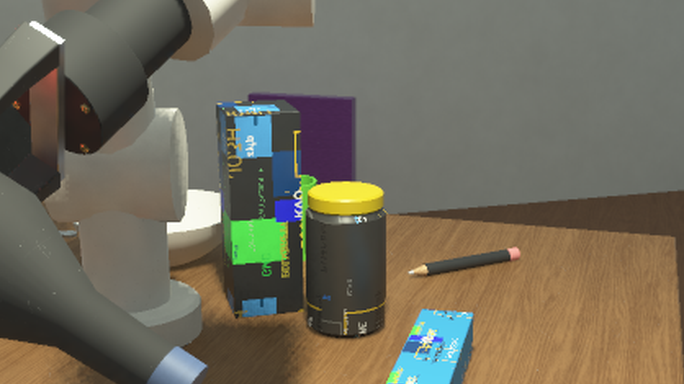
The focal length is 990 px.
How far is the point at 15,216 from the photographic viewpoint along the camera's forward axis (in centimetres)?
44.9

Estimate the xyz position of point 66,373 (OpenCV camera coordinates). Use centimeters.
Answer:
(-22.9, 15.1, 81.9)

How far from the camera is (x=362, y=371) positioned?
2.679 feet

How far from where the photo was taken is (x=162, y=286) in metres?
0.872

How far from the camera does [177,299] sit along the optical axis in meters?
0.886

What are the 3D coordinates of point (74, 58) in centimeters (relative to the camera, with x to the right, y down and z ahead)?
(-13.4, -6.7, 50.7)

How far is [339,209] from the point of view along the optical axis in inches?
33.60

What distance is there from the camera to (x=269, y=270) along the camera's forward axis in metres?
0.932

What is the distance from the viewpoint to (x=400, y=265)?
108.5cm

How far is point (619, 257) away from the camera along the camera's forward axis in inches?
43.67
